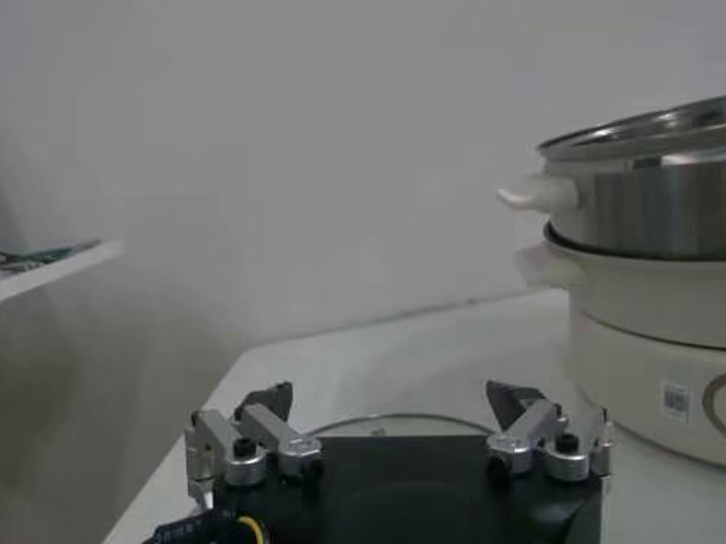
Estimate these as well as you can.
Along the camera's viewing axis, pixel column 476, row 294 is 71.2 centimeters out.
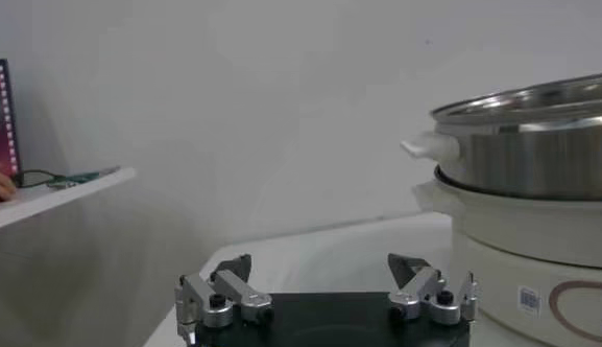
Along the camera's viewing axis, pixel column 301, row 108 is 67.7 centimeters out.
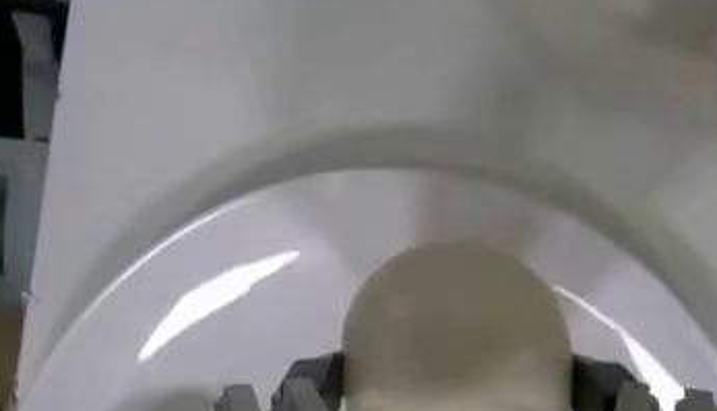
Along the camera's viewing axis, pixel column 653, row 137 is 29.2 centimeters out.
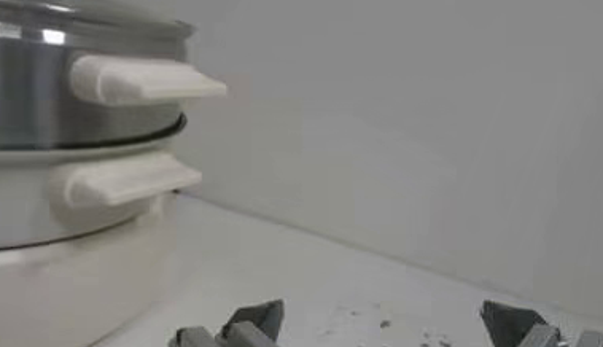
Along the camera's viewing axis, pixel column 424, row 50 is 54.8 centimeters out.
